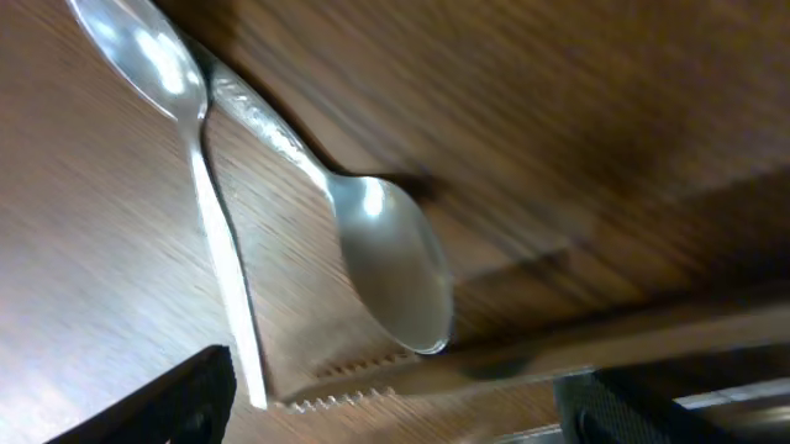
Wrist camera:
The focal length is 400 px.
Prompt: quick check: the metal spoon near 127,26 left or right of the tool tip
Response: Left.

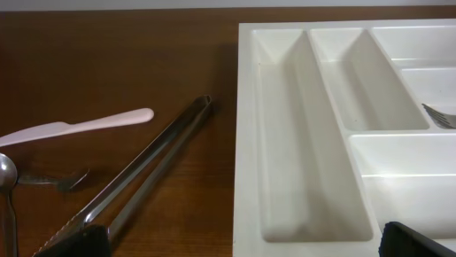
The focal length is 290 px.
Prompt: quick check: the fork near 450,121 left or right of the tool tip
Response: Right.

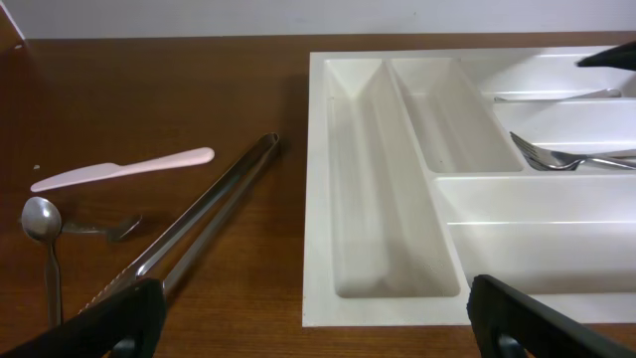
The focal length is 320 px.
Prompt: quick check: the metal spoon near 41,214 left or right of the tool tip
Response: Left.

